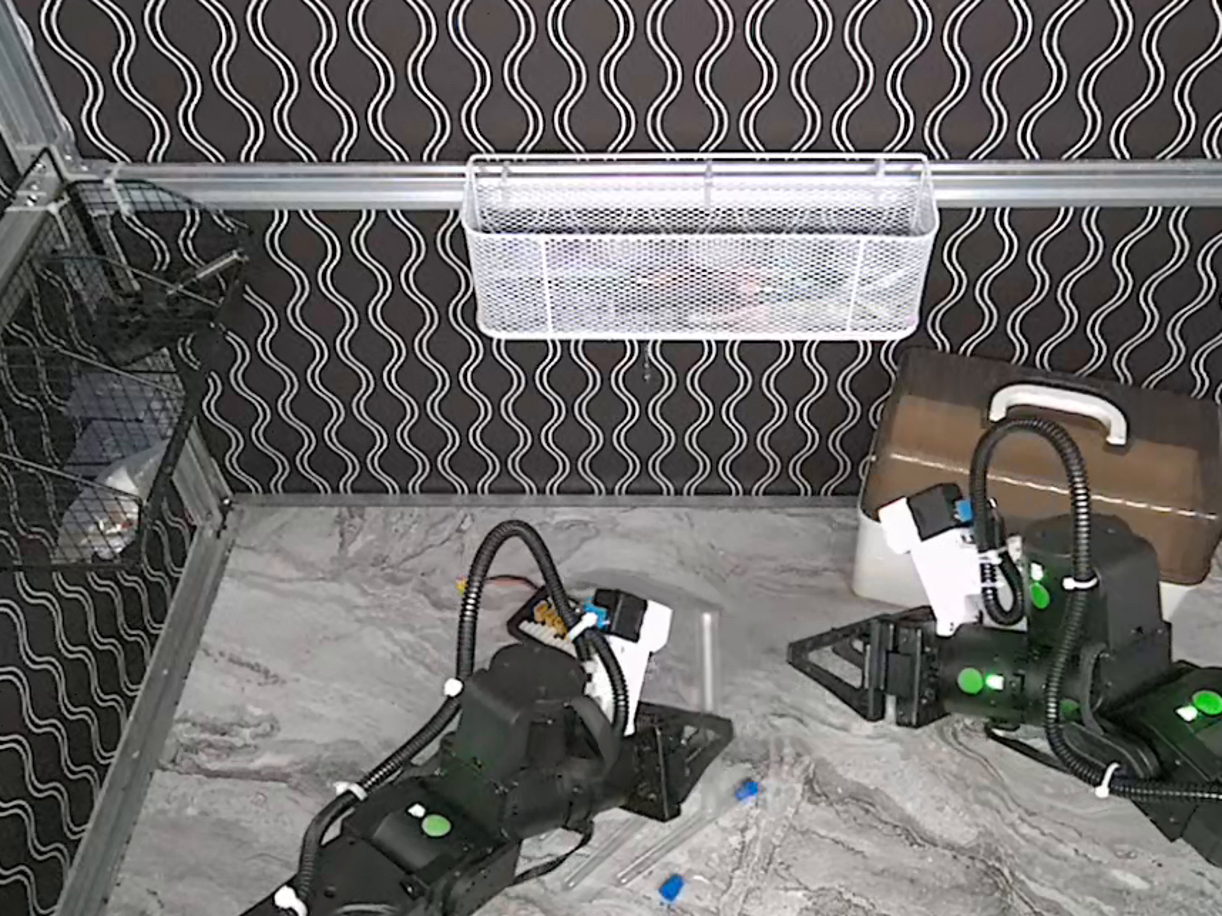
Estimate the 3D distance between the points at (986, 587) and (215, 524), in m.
0.941
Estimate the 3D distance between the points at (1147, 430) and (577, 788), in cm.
66.6
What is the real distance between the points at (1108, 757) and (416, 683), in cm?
71.7
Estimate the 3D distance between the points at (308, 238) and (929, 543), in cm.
69.4
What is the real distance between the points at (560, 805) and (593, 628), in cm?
11.1
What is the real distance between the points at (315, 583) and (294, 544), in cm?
6.9
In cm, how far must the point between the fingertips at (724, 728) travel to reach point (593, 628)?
15.1
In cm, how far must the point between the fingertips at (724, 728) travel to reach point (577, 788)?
15.2
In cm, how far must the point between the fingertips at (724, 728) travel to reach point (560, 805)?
16.5
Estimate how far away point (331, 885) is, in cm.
53.6
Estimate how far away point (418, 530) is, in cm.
120.2
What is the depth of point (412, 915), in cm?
54.7
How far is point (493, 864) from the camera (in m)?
0.587
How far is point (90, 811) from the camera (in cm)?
103.9
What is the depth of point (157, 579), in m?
1.167
